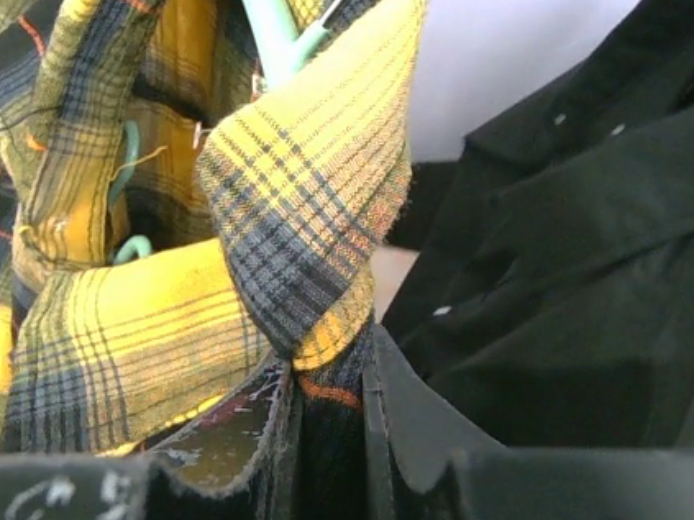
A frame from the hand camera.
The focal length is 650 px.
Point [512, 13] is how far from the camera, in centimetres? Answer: 56.2 centimetres
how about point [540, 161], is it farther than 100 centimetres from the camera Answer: No
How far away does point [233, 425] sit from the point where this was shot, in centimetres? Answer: 8.5 centimetres
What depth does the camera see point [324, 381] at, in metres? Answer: 0.111 metres
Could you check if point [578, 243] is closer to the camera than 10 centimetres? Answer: No
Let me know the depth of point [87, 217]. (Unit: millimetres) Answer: 175 millimetres
